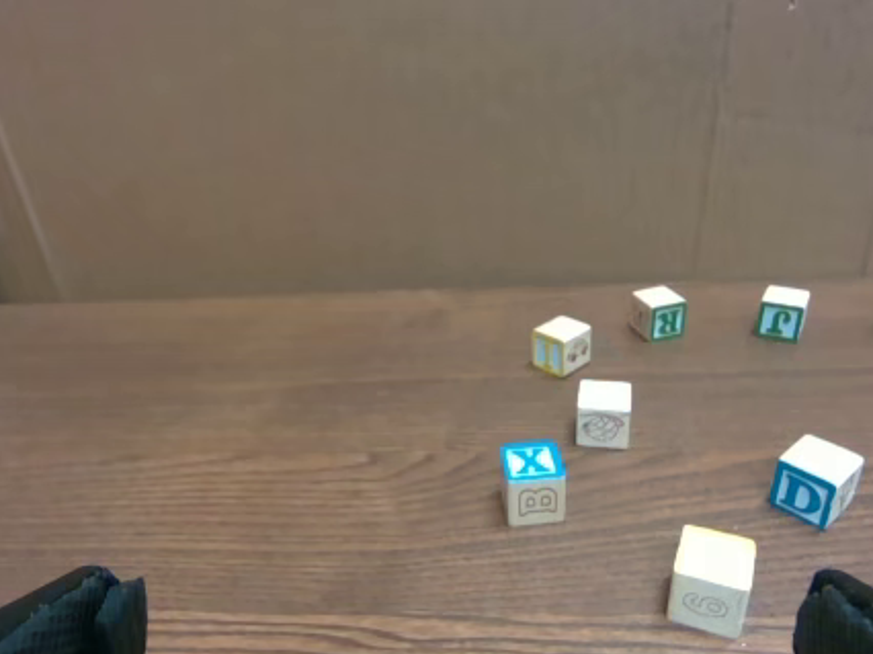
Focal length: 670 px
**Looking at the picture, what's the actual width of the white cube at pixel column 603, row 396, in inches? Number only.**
1.1

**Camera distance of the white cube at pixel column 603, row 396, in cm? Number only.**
38.7

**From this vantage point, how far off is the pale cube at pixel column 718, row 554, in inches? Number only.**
10.9

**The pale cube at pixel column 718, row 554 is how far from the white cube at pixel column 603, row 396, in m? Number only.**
0.127

